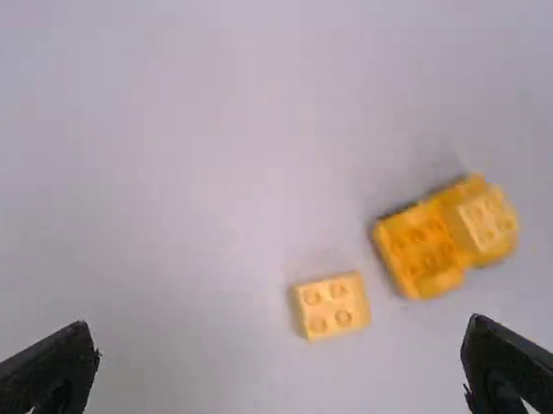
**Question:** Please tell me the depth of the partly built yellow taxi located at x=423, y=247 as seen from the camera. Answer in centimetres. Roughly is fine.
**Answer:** Close to 24 cm.

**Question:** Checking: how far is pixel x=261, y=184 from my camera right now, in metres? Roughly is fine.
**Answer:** Roughly 0.25 m.

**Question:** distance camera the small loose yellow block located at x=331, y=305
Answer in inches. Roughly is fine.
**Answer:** The depth is 9 in.

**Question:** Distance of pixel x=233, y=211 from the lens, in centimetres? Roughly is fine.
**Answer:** 24 cm.

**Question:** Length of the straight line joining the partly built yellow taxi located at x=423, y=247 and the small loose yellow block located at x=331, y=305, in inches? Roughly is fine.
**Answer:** Approximately 3 in.

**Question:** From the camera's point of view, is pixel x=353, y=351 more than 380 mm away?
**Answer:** no

